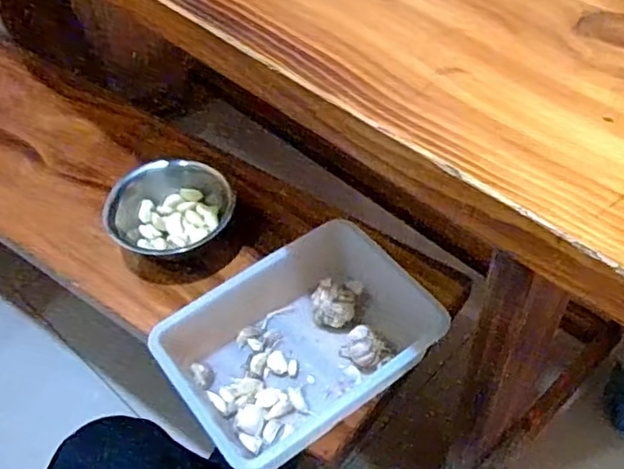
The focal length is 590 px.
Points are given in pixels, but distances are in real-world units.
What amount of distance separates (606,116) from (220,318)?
0.456m

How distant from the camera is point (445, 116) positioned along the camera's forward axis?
40.6 centimetres

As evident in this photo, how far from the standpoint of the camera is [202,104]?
942 millimetres

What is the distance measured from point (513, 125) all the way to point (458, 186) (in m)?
0.063

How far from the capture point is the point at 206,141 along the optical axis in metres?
0.936

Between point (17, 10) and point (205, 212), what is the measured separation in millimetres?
556

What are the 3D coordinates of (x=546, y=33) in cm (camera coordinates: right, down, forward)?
(18.3, -15.1, 46.5)

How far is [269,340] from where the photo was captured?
685 mm

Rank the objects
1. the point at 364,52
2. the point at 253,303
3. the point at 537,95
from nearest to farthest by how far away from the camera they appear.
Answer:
the point at 537,95 → the point at 364,52 → the point at 253,303

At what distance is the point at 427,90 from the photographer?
43.1 centimetres

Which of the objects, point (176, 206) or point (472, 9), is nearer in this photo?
point (472, 9)

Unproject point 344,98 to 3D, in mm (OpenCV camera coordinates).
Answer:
(26, -92, 432)

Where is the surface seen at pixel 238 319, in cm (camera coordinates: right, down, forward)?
(-8.3, 10.4, 69.9)

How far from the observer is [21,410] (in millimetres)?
1231

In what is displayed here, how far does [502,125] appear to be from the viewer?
394mm

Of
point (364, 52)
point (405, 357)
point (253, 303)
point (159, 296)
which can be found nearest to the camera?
point (364, 52)

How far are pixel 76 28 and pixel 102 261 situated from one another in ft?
1.482

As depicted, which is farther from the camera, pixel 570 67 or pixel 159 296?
pixel 159 296

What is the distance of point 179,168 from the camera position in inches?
31.98

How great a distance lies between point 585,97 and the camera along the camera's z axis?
15.96 inches

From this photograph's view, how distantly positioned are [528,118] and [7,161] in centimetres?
85.4
